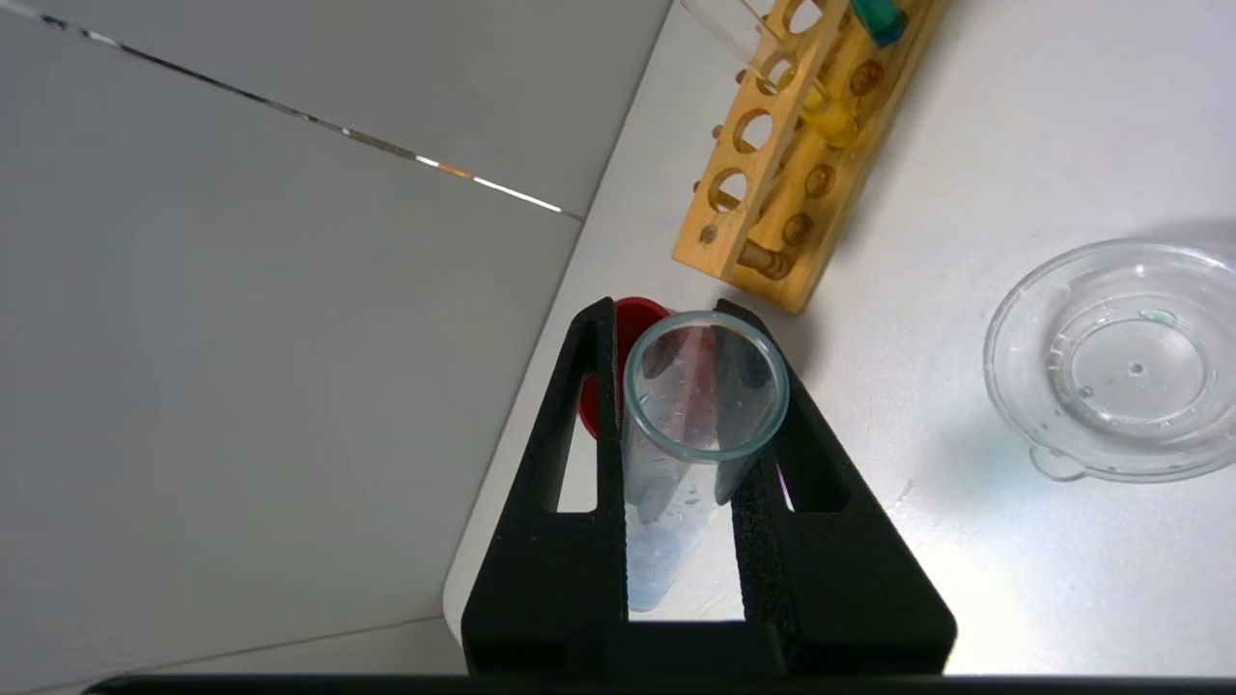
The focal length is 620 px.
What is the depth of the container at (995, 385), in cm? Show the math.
Actual size: about 9.8 cm
Edges: (1109, 240), (1109, 480)
Apparent size = 480 - 240 = 240 px
Depth = focal length * actual size / apparent size = 620 * 9.8 / 240 = 25.3 cm
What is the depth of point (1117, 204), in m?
0.260
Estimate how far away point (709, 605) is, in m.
0.376
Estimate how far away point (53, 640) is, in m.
0.396
